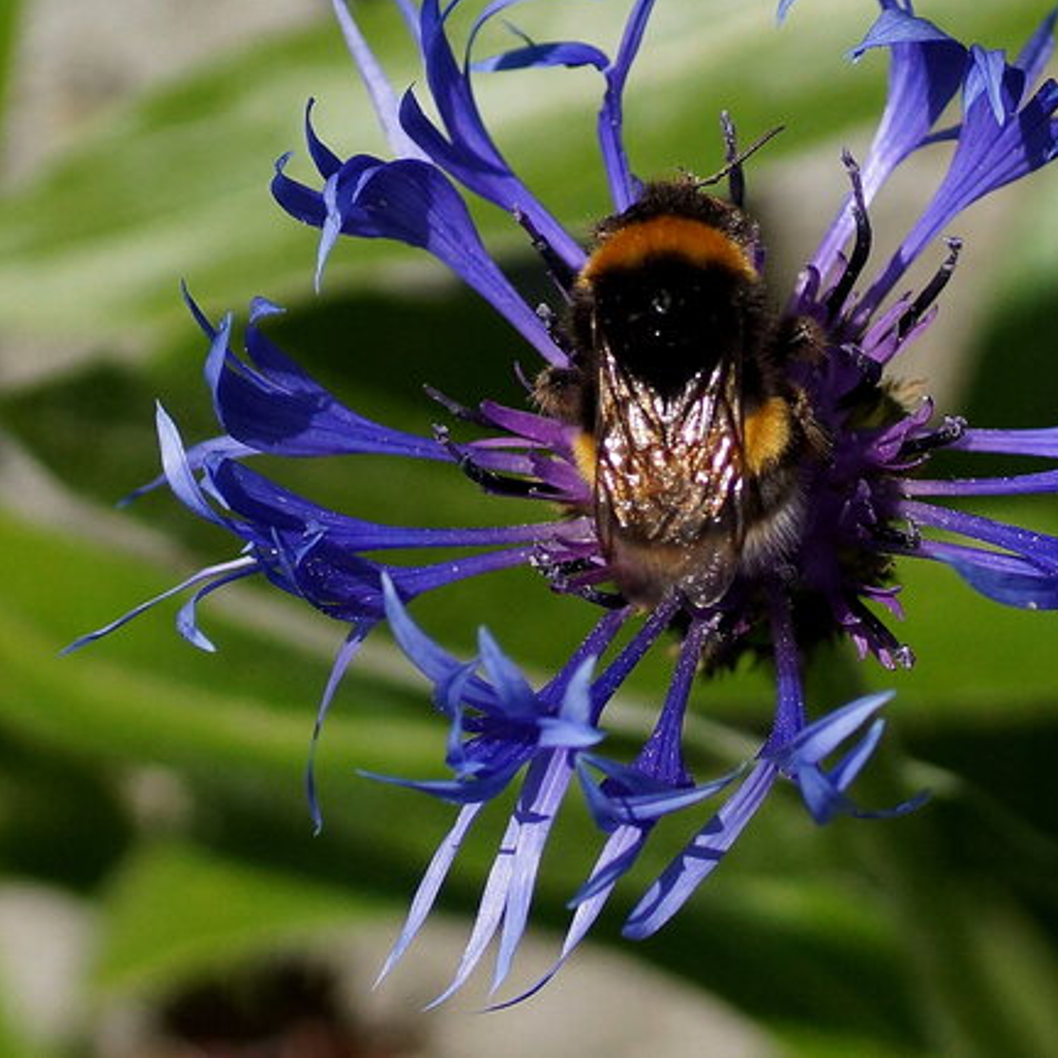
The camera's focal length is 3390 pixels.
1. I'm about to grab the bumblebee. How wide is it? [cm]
roughly 1.0 cm
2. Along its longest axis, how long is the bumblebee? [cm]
roughly 1.6 cm
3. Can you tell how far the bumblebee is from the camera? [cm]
roughly 13.0 cm
